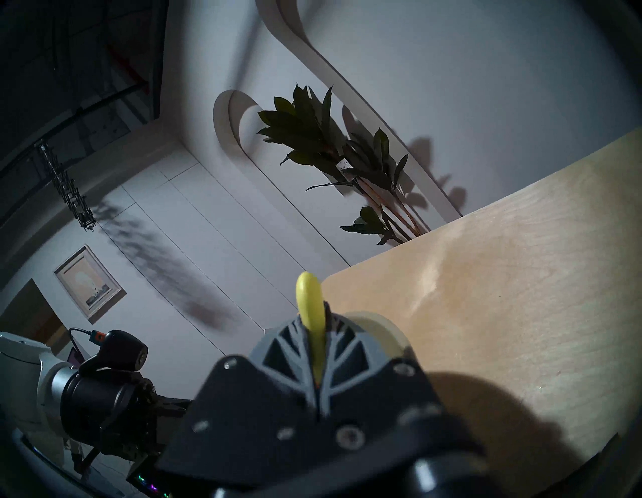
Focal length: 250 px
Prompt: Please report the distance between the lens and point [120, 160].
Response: 2.19 metres.

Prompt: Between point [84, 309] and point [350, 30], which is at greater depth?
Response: Point [84, 309].

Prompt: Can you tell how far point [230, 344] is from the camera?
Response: 2.20 metres.

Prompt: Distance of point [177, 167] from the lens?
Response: 2.45 metres.

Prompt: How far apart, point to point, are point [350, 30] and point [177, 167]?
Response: 2.13 metres.

